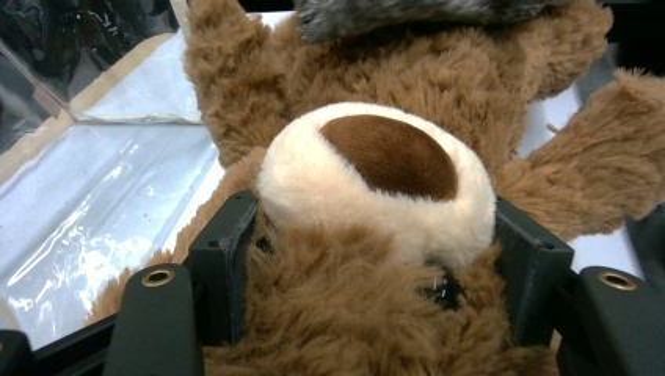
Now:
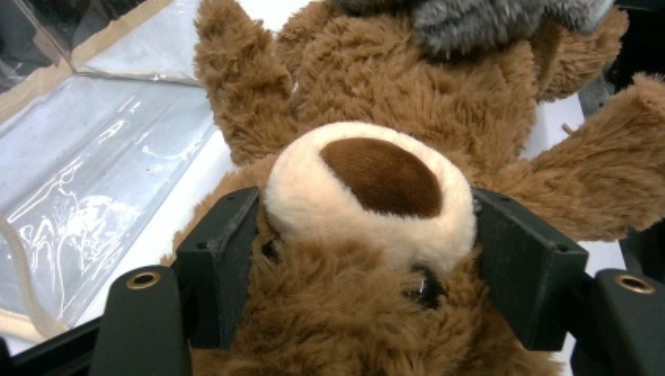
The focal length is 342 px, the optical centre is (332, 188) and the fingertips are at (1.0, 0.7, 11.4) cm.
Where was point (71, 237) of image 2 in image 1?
[74, 290]
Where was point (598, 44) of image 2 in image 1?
[584, 44]
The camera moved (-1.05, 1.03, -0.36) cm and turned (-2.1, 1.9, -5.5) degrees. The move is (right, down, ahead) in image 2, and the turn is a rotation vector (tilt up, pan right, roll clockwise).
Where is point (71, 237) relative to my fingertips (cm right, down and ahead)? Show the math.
Match in image 1: (74, 290)
Lens distortion: small
Without the rotation = (74, 290) rotated by (2.1, -1.9, 5.5) degrees = (50, 253)
Parallax in x = 50 - 71 = -21 px
Pixels from centre = 50 - 332 = -282 px
Depth = (focal length × move right - pixels from centre × move ahead) / parallax = (342 × (-1.05) - (-282) × (-0.36)) / (-21) = (-359.1 - 101.52) / (-21) = -460.62 / (-21) = 21.9 cm
Right of the camera ≈ -16.9 cm
Down from the camera ≈ 3.2 cm
From the fingertips = (right, down, depth) - fingertips = (-16.9, 3.2, 21.9) - (1.0, 0.7, 11.4) = (-17.9, 2.5, 10.5) cm
Between the fingers? no
